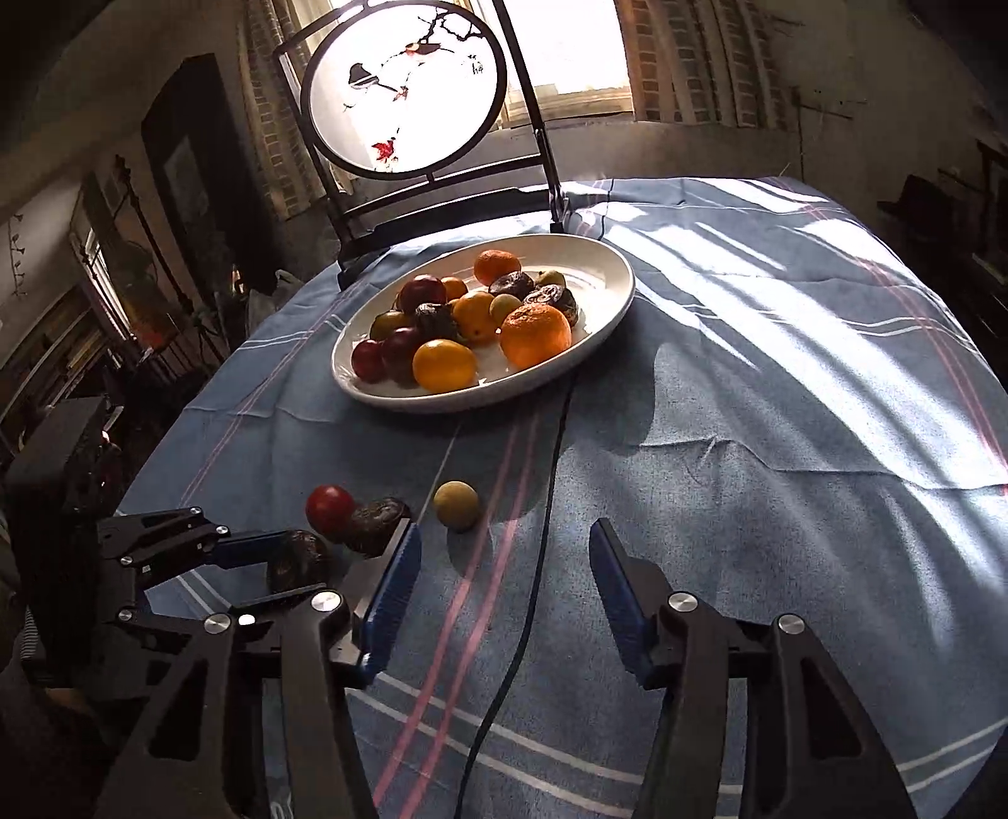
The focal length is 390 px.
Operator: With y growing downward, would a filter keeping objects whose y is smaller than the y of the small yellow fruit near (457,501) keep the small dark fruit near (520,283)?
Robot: yes
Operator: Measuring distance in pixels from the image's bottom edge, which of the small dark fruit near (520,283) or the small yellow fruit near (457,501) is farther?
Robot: the small dark fruit
